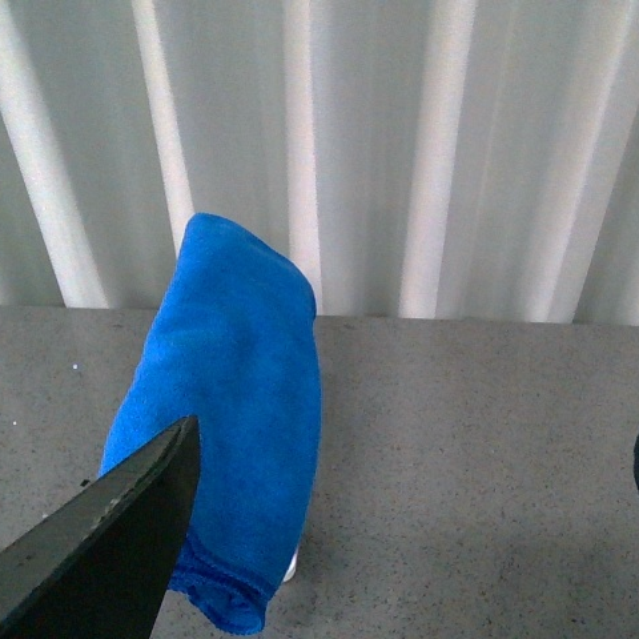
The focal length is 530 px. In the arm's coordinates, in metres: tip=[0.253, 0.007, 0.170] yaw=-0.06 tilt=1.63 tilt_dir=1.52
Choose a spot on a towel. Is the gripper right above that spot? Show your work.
Towel: at (225, 401)
Spot straight below the gripper: below the image
Error right in the image ~ -0.088 m
Error up in the image ~ 0.179 m
Image right, in the arm's axes = (cos(yaw), sin(yaw)) = (cos(-0.06), sin(-0.06)) = (0.998, -0.060)
Image up, in the arm's axes = (-sin(yaw), cos(yaw)) = (0.060, 0.998)
Move = error right * image right + error up * image up = -0.088 * (0.998, -0.060) + 0.179 * (0.060, 0.998) = (-0.077, 0.184) m
Target = tip + move = (0.253, 0.007) + (-0.077, 0.184) = (0.176, 0.191) m
Length of the move = sqrt((-0.077)**2 + 0.184**2) = 0.199 m
Lined up (within 0.02 m)? 0.199 >= 0.02, so no
